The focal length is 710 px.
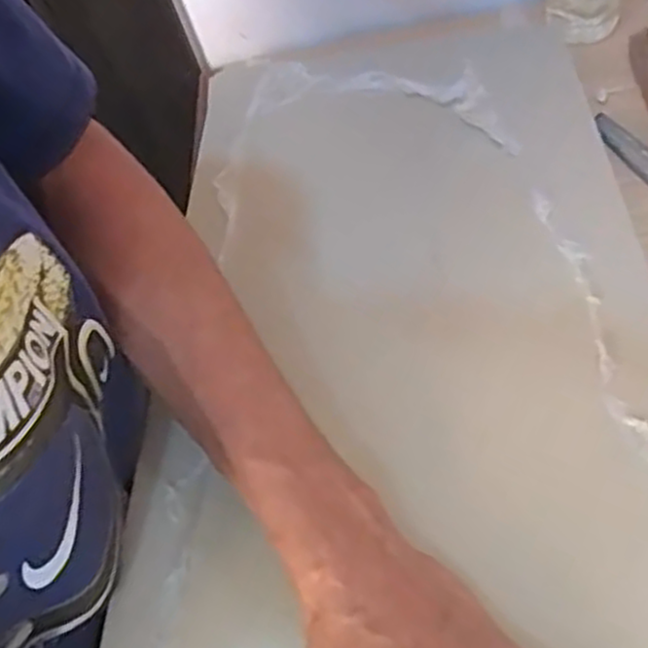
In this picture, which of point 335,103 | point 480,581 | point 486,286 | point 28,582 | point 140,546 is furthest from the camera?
point 335,103

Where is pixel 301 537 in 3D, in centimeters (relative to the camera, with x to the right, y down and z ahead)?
(-0.8, 8.8, 31.9)

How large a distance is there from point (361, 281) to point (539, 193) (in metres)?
0.136

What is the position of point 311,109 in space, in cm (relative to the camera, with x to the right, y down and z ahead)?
(-0.9, -17.3, 55.5)

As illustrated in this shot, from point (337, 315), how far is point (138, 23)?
337 millimetres

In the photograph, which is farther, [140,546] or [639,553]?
[140,546]

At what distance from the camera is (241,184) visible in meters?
0.521

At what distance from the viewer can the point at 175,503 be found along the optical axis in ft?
1.308

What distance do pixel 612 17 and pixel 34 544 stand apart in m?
0.584

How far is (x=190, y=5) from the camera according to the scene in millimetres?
618

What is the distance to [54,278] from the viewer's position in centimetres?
30.0

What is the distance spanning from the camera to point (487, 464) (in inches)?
14.87

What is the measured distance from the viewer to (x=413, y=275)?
1.509 ft

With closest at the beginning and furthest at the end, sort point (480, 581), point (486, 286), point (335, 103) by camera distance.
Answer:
point (480, 581), point (486, 286), point (335, 103)

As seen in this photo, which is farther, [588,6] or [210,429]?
[588,6]

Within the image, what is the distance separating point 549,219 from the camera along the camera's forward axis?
450mm

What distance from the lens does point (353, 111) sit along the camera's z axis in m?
0.549

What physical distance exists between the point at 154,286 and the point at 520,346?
205 mm

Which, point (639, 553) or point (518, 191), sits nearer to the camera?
point (639, 553)

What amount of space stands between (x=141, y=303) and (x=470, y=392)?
0.183 metres

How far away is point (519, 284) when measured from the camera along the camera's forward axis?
431mm

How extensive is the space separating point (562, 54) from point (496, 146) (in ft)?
0.475

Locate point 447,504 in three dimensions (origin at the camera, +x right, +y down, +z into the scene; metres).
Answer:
(0.064, 0.090, 0.371)
